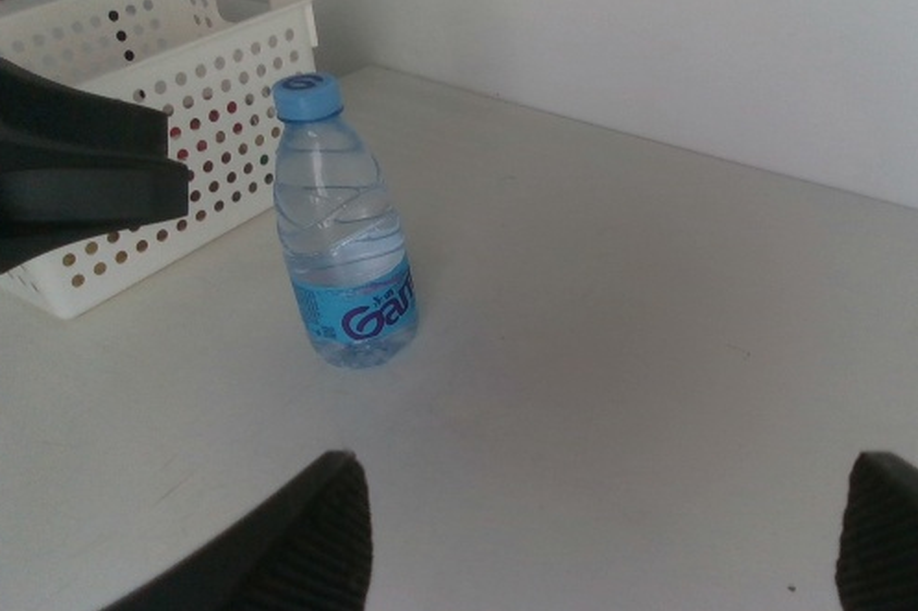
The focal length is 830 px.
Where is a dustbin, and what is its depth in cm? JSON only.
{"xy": [176, 80], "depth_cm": 53.3}
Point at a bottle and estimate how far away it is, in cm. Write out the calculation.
Location: (342, 229)
Endpoints: (305, 76), (371, 364)
Span in pixels = sqrt((371 - 305)^2 + (364 - 76)^2) = 295 px
Actual span ≈ 16.5 cm
Depth = focal length * actual span / span in pixels = 830 * 16.5 / 295 = 46.4 cm
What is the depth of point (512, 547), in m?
0.38
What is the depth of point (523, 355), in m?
0.49
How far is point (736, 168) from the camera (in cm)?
68.3
